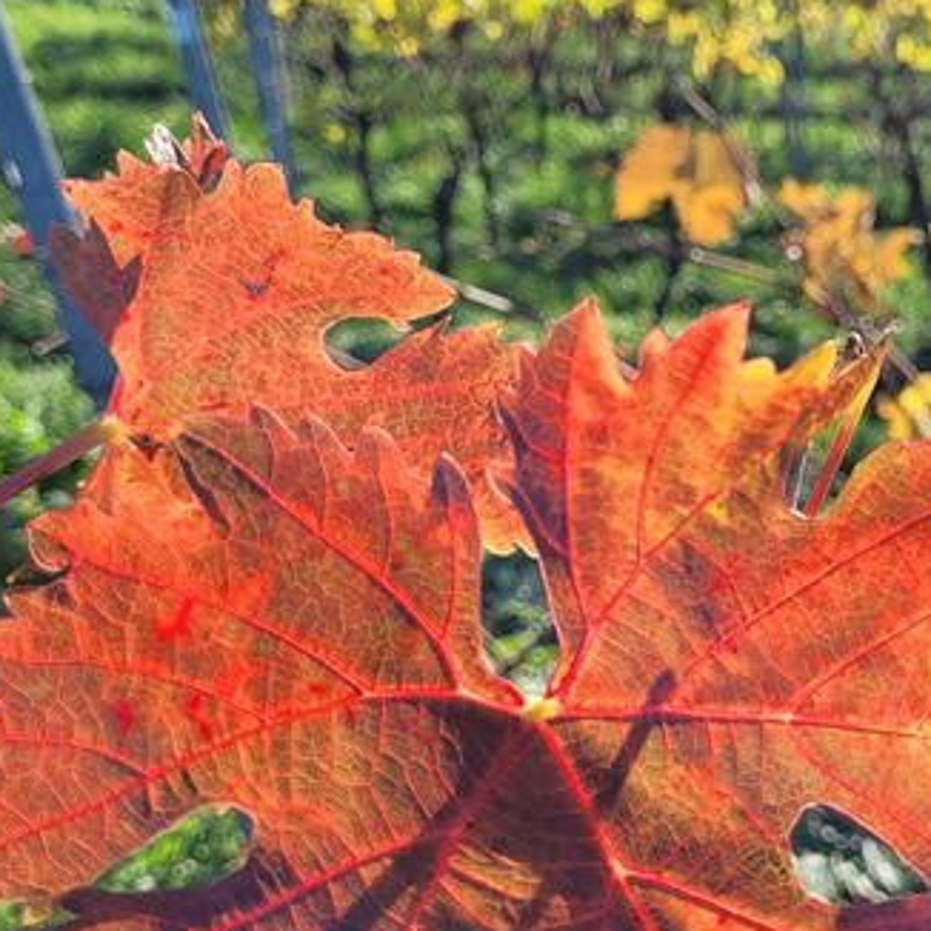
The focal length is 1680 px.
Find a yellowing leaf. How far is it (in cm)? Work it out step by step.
Position in the image: (686, 181)
Opposite edges: (621, 164), (752, 198)
Apparent size = √((752 - 621)² + (198 - 164)²) = 135 px
Actual size ≈ 10.0 cm
Distance from the camera = focal length × actual size / apparent size = 1680 × 10.0 / 135 = 124.4 cm
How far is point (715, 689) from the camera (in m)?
0.426
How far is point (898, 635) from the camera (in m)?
0.413
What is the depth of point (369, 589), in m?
0.423
